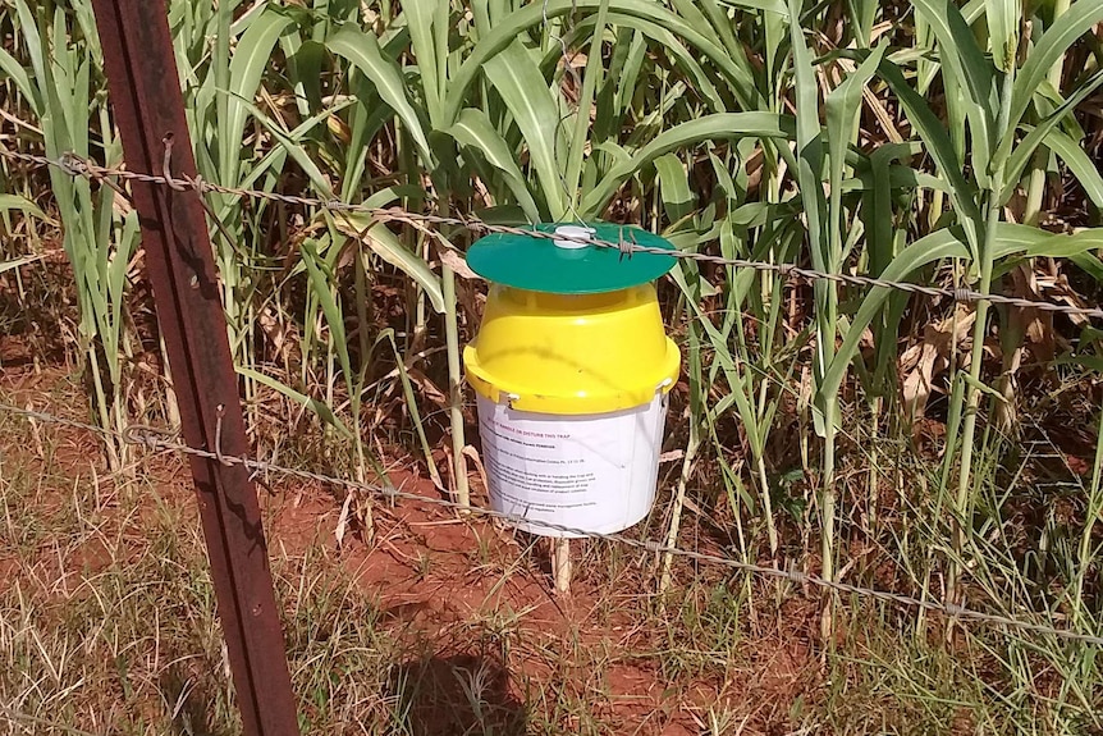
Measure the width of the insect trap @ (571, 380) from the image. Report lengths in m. 0.15
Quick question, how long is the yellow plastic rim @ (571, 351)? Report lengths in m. 0.16
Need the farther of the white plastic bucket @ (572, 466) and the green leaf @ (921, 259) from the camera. green leaf
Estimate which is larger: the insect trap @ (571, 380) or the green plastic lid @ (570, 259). insect trap
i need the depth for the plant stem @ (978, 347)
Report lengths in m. 1.67
